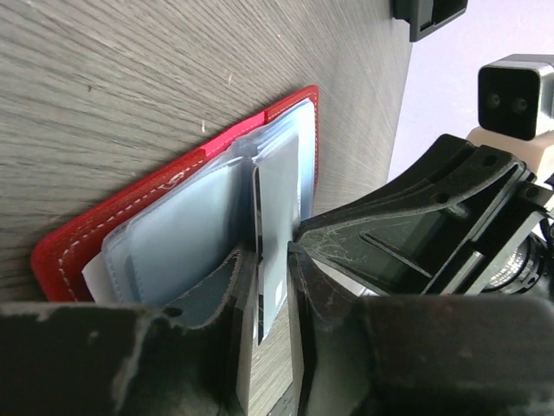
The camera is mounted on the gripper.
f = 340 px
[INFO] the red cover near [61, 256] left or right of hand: Left
